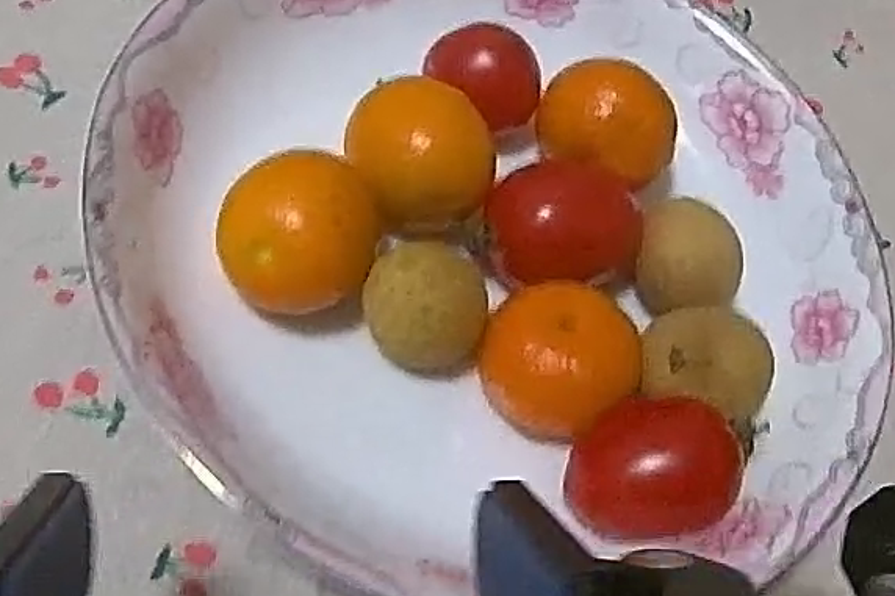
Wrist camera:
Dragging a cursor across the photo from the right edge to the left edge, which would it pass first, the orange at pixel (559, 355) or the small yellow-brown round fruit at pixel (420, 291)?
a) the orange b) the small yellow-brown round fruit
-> a)
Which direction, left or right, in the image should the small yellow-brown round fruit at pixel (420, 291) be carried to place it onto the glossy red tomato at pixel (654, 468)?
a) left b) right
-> b)
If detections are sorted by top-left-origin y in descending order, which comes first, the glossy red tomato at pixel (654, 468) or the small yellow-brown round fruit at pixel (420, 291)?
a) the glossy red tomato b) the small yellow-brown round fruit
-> a)
